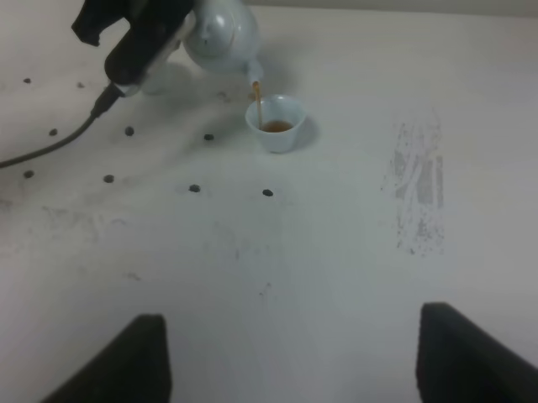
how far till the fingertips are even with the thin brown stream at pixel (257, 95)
0.432 m
